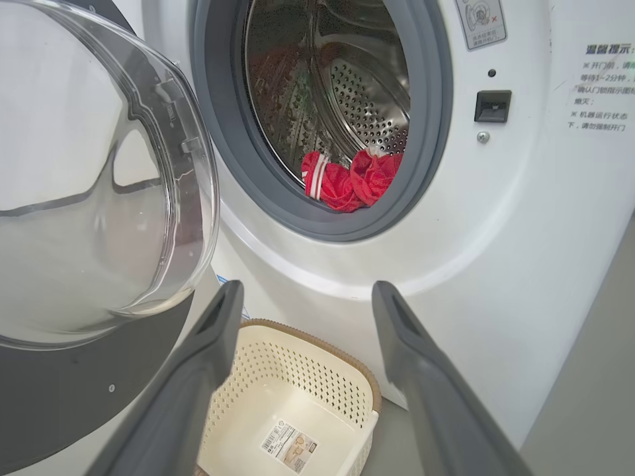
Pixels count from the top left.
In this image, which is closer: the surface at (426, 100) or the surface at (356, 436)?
The surface at (426, 100)
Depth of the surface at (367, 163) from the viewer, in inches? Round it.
17 in
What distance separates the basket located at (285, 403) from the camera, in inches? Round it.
21 in
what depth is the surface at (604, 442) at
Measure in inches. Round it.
17 in
